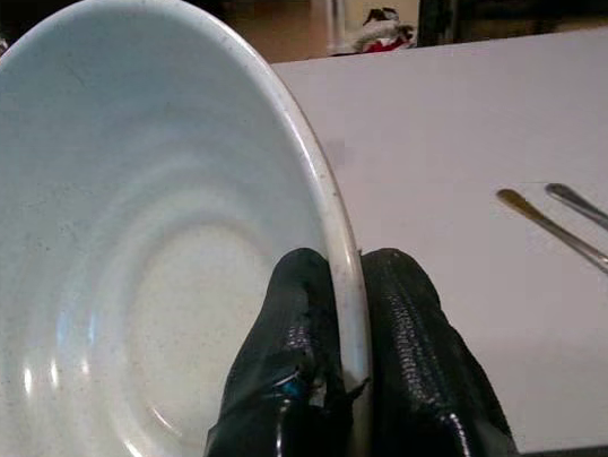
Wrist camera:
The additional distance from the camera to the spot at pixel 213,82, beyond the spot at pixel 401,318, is 3.6 cm.
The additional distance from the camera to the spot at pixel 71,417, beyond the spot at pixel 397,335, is 7.7 cm.
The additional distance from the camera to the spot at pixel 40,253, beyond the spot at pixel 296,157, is 7.7 cm.
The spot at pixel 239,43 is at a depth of 8.4 cm.
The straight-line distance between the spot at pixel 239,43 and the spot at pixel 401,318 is 5.7 cm.
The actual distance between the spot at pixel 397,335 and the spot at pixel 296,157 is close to 3.2 cm.
